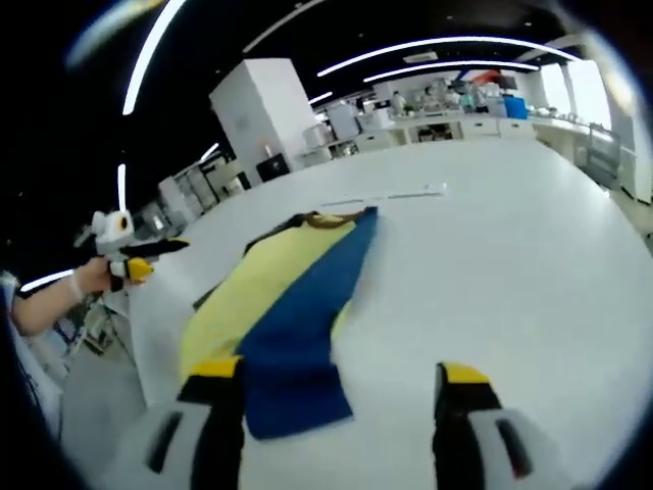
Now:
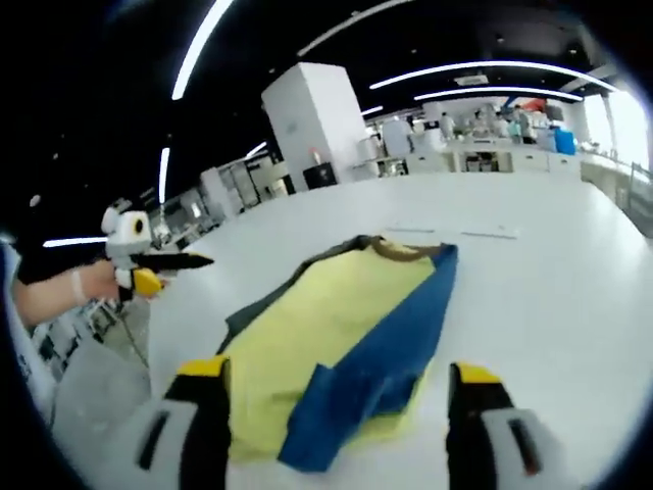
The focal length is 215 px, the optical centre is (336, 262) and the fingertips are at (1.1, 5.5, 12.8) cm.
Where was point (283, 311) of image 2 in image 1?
[228, 287]
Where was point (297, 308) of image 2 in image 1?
[241, 281]
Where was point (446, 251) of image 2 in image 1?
[367, 212]
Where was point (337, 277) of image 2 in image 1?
[273, 251]
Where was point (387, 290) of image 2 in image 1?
[312, 253]
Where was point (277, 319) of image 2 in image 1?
[223, 294]
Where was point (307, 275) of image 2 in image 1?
[249, 254]
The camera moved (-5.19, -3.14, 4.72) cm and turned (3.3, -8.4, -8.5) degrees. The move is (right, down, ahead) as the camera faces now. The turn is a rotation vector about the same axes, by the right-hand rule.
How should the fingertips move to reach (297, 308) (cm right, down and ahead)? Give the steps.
In image 1: (241, 281)
Lens distortion: small
With the camera's turn undone = (241, 281) rotated by (-3.3, 8.4, 8.5) degrees = (274, 281)
Shift in y = 281 - 308 = -27 px
Pixels from centre = 281 - 262 = 19 px
Depth = (focal length × move down - pixels from centre × move ahead) / shift = (215 × (-3.14) - 19 × 4.72) / (-27) = (-675.1 - 89.68) / (-27) = -764.78 / (-27) = 28.3 cm
Right of the camera ≈ -5.3 cm
Down from the camera ≈ 6.2 cm
From the fingertips = (right, down, depth) - fingertips = (-5.3, 6.2, 28.3) - (1.1, 5.5, 12.8) = (-6.4, 0.7, 15.5) cm
Between the fingers? no
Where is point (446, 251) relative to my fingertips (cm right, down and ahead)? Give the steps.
In image 1: (367, 212)
Lens distortion: too large to triangulate
Depth ≈ 29.8 cm
Right of the camera ≈ 16.8 cm
Down from the camera ≈ -1.7 cm
From the fingertips = (right, down, depth) - fingertips = (16.8, -1.7, 29.8) - (1.1, 5.5, 12.8) = (15.7, -7.2, 17.0) cm
Between the fingers? no
